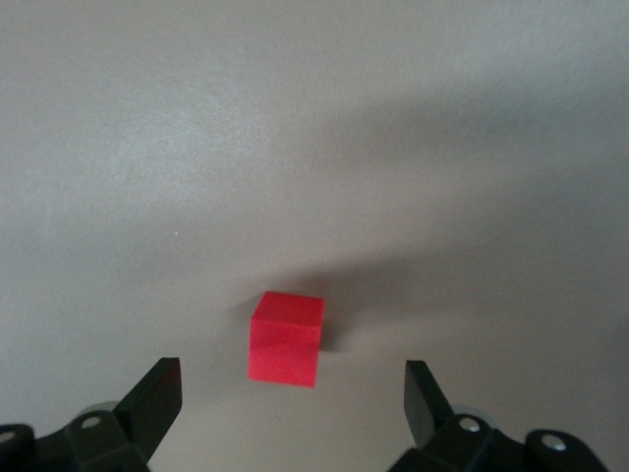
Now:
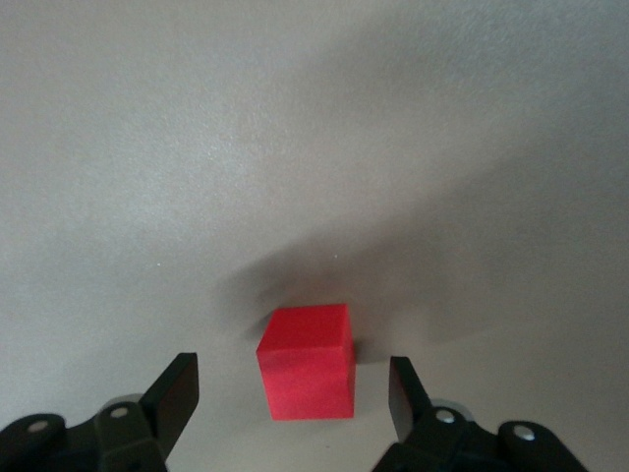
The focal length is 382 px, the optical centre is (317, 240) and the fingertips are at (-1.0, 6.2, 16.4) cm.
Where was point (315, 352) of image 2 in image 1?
[295, 329]
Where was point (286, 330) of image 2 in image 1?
[273, 309]
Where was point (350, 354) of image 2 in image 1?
[320, 338]
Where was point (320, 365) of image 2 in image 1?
[298, 340]
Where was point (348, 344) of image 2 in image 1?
[321, 327]
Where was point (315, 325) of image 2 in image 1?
[298, 309]
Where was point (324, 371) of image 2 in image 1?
[301, 345]
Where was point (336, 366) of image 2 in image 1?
[311, 343]
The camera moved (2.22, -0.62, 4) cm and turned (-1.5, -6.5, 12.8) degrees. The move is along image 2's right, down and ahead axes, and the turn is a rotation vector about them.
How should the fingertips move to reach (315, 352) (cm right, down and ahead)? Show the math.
In image 1: (295, 329)
Lens distortion: small
With the camera's turn undone = (295, 329) rotated by (1.5, 6.5, -12.8) degrees = (357, 317)
Shift in x = 357 - 315 = 42 px
Pixels from centre = 357 - 317 = 40 px
Depth = (focal length * move right - pixels from centre * move ahead) / shift = (382 * 2.22 - 40 * 4) / 42 = (848.04 - 160) / 42 = 688.04 / 42 = 16.4 cm
Right of the camera = (x - centre x) * depth / focal length = (315 - 317) * 16.4 / 382 = -0.1 cm
Down from the camera = (y - centre y) * depth / focal length = (352 - 240) * 16.4 / 382 = 4.8 cm
From the fingertips = (right, down, depth) - fingertips = (-0.1, 4.8, 16.4) - (-1.0, 6.2, 16.4) = (0.9, -1.4, 0.0) cm
Between the fingers? maybe
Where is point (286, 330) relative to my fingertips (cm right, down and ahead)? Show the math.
In image 1: (273, 309)
Lens distortion: small
With the camera's turn undone = (273, 309) rotated by (1.5, 6.5, -12.8) degrees = (331, 302)
Shift in x = 331 - 286 = 45 px
Pixels from centre = 331 - 317 = 14 px
Depth = (focal length * move right - pixels from centre * move ahead) / shift = (382 * 2.22 - 14 * 4) / 45 = (848.04 - 56) / 45 = 792.04 / 45 = 17.6 cm
Right of the camera = (x - centre x) * depth / focal length = (286 - 317) * 17.6 / 382 = -1.4 cm
Down from the camera = (y - centre y) * depth / focal length = (330 - 240) * 17.6 / 382 = 4.1 cm
From the fingertips = (right, down, depth) - fingertips = (-1.4, 4.1, 17.6) - (-1.0, 6.2, 16.4) = (-0.4, -2.1, 1.2) cm
Between the fingers? no
